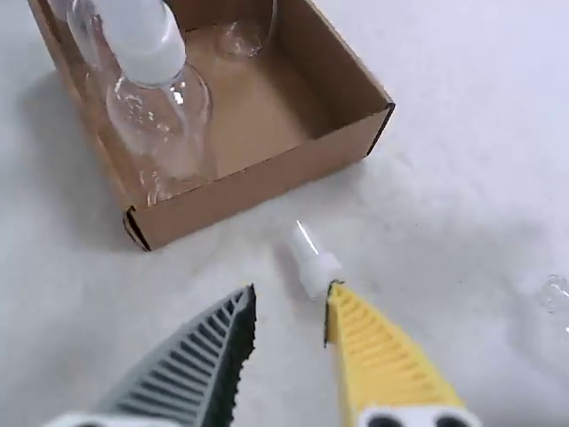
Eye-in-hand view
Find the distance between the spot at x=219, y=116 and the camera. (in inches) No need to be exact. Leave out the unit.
11

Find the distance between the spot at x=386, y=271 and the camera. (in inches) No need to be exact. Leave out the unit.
10

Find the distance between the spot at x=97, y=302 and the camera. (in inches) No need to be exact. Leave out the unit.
9

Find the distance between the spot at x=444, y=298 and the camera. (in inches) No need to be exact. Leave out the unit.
10

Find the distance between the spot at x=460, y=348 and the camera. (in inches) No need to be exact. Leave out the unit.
9

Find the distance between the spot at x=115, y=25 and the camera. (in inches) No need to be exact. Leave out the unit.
5

